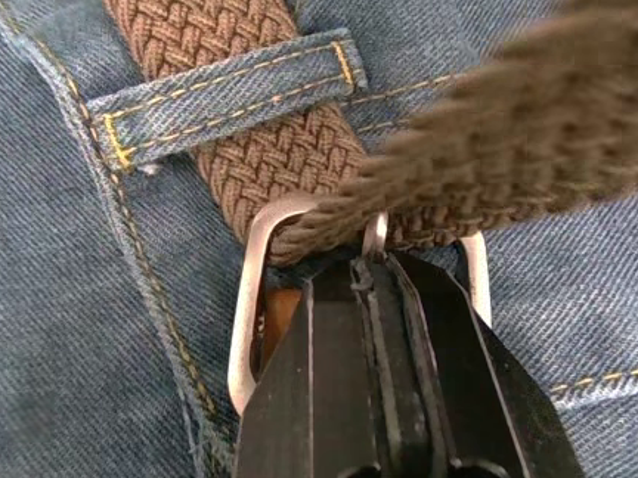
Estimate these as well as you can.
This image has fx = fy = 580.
[INFO] camera range to the spot at (610,292): 9.6 centimeters
[INFO] the buckle at (253,306) depth: 8.4 centimeters
[INFO] the buckle at (253,306) to the spot at (610,292) straight line: 6.0 centimeters
[INFO] the spot at (545,337) behind the spot at (573,95) (depth): 2.2 centimeters
[INFO] the spot at (257,402)-the spot at (108,345) closer to camera: the spot at (257,402)
[INFO] the spot at (573,95)–the spot at (257,402) distance: 5.5 centimeters
